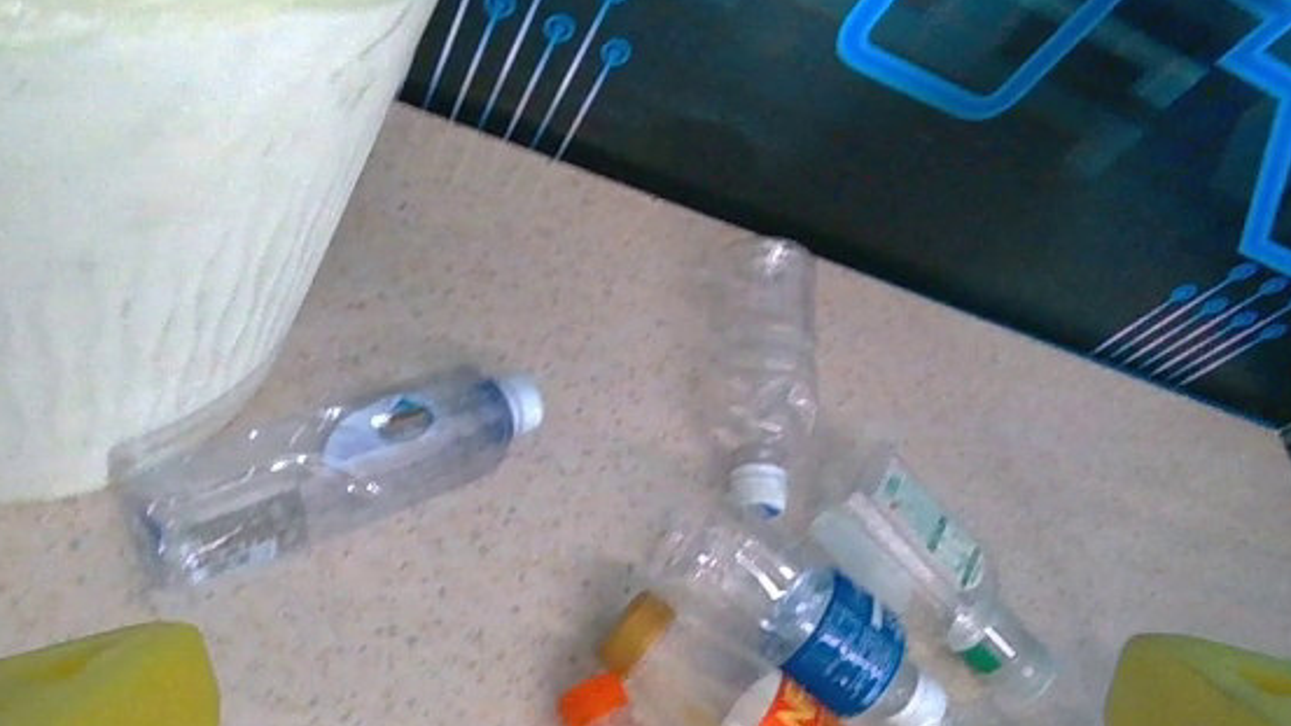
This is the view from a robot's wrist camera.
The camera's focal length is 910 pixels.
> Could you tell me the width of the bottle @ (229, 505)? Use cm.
Around 5.5 centimetres, I'd say.
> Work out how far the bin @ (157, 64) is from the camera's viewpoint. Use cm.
I'd say 17.5 centimetres.
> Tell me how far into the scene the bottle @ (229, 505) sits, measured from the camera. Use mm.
The camera is 346 millimetres from the bottle @ (229, 505).
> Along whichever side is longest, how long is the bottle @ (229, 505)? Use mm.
181 millimetres or so.
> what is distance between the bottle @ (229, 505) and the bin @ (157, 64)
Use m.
roughly 0.217 metres
